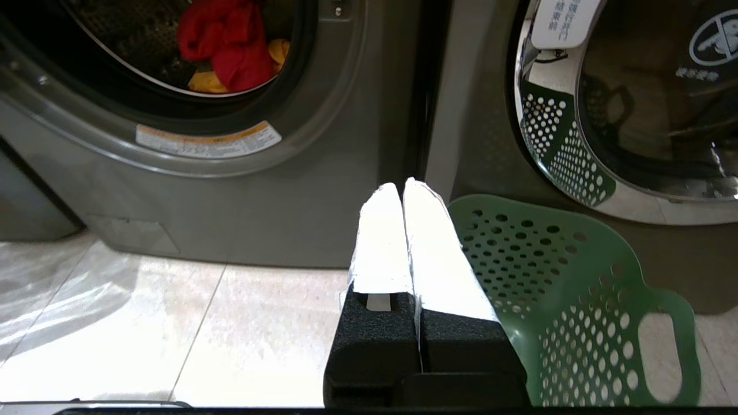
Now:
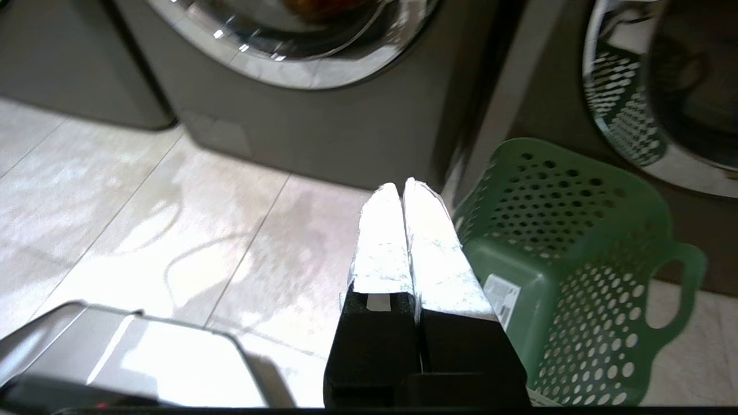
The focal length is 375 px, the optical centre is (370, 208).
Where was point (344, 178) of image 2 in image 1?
[287, 261]
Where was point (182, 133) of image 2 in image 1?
[93, 240]
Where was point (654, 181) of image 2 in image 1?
[605, 218]
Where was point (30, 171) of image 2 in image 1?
out of view
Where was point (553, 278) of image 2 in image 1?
[530, 332]
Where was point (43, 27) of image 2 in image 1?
out of view
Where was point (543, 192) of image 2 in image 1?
[502, 246]
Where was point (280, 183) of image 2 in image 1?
[215, 278]
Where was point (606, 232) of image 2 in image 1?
[575, 279]
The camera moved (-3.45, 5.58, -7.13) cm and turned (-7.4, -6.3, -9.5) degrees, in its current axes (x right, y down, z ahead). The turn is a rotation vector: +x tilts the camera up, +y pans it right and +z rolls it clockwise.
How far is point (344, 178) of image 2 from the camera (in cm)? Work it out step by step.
In image 1: (287, 261)
Lens distortion: small
Corrected for the turn = (287, 261) rotated by (7.4, 6.3, 9.5) degrees = (326, 201)
Parallax in y = 201 - 178 = 23 px
Pixels from centre = 201 - 208 = -7 px
Depth = (focal length * move down - pixels from centre * move ahead) / parallax = (375 * 5.58 - (-7) * (-7.13)) / 23 = (2092.5 - 49.91) / 23 = 2042.59 / 23 = 88.8 cm
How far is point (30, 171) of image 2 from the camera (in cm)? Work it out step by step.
In image 1: out of view, so can't triangulate
Depth by eye: about 93.0 cm
